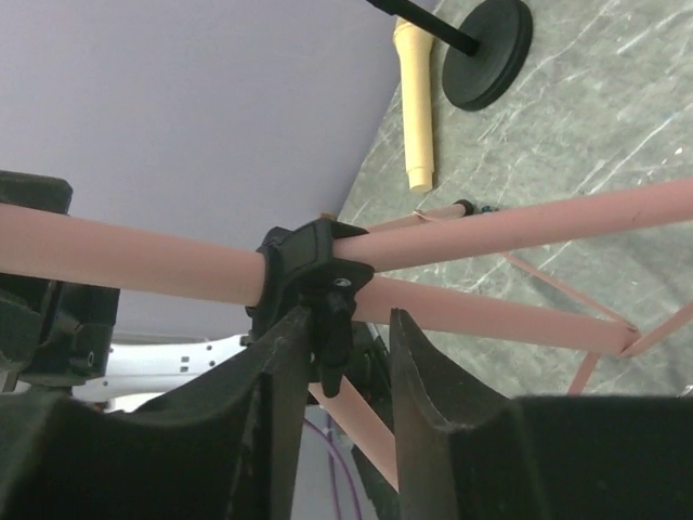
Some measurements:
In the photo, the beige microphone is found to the right of the gripper.
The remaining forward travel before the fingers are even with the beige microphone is 40.1 cm.
